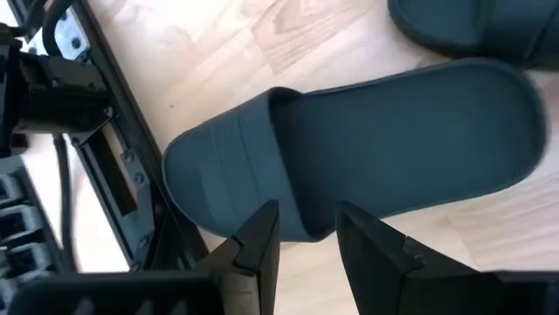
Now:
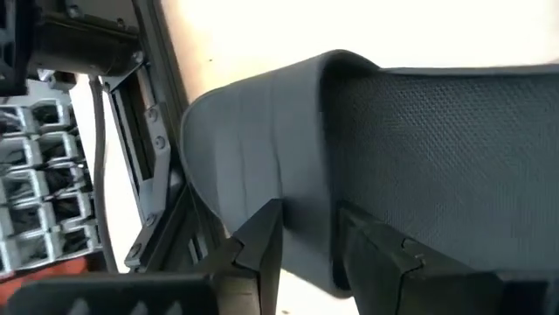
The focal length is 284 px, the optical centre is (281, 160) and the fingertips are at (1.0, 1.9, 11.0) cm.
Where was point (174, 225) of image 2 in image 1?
[163, 245]
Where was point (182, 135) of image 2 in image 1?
[163, 168]
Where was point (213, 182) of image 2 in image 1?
[202, 198]
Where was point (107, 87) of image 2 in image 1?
[76, 142]
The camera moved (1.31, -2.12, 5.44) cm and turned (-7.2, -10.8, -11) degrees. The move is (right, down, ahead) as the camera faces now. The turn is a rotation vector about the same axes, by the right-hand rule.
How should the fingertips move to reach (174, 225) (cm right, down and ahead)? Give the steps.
Same point in image 1: (163, 245)
Lens distortion: small
Without the rotation = (163, 245) rotated by (7.2, 10.8, 11) degrees = (214, 187)
Parallax in x = 214 - 174 = 40 px
Pixels from centre = 214 - 281 = -67 px
Depth = (focal length * move right - pixels from centre * move ahead) / parallax = (284 * 1.31 - (-67) * 5.44) / 40 = (372.04 - (-364.48)) / 40 = 736.52 / 40 = 18.4 cm
Right of the camera = (x - centre x) * depth / focal length = (174 - 281) * 18.4 / 284 = -6.9 cm
Down from the camera = (y - centre y) * depth / focal length = (225 - 160) * 18.4 / 284 = 4.2 cm
From the fingertips = (right, down, depth) - fingertips = (-6.9, 4.2, 18.4) - (1.0, 1.9, 11.0) = (-7.9, 2.3, 7.4) cm
Between the fingers? no
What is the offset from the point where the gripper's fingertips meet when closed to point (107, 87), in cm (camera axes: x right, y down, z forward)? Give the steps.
Same point in image 1: (76, 142)
Lens distortion: small
Without the rotation = (76, 142) rotated by (7.2, 10.8, 11) degrees = (154, 79)
Parallax in x = 154 - 107 = 47 px
Pixels from centre = 154 - 281 = -127 px
Depth = (focal length * move right - pixels from centre * move ahead) / parallax = (284 * 1.31 - (-127) * 5.44) / 47 = (372.04 - (-690.88)) / 47 = 1062.92 / 47 = 22.6 cm
Right of the camera: about -14.0 cm
Down from the camera: about -5.8 cm
From the fingertips = (right, down, depth) - fingertips = (-14.0, -5.8, 22.6) - (1.0, 1.9, 11.0) = (-15.0, -7.7, 11.6) cm
Between the fingers? no
